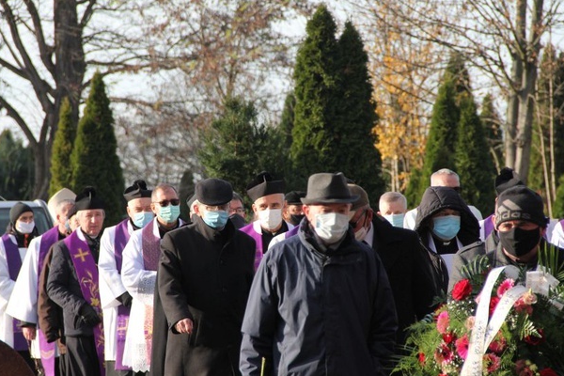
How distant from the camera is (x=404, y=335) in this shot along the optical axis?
13.4 metres

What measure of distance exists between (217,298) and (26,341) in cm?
690

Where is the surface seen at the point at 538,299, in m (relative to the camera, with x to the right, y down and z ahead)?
(1.18, 0.51, 10.06)

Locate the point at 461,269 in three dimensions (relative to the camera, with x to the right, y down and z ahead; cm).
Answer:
(91, 41, 1111)

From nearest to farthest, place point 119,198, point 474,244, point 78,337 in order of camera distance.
point 474,244 → point 78,337 → point 119,198

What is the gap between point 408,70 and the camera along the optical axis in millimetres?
54294

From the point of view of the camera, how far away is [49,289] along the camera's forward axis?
64.1 feet

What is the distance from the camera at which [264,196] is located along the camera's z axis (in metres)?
19.2

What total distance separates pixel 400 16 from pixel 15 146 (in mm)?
35962

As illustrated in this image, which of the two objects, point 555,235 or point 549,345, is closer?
point 549,345

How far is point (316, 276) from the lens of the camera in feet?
36.3

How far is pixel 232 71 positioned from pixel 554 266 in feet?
139

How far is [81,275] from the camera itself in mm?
19623

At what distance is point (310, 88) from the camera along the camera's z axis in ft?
123

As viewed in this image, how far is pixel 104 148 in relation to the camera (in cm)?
4935

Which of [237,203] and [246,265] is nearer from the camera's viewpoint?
[246,265]

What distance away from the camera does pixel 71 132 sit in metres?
52.8

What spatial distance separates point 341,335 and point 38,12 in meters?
47.9

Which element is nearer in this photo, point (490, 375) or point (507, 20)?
point (490, 375)

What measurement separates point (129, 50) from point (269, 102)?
160 inches

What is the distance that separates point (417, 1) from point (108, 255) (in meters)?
24.2

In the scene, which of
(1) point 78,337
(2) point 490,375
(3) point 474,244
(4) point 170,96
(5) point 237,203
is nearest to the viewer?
(2) point 490,375

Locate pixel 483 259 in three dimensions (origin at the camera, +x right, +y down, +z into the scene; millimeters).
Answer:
(1014, 362, 11006)
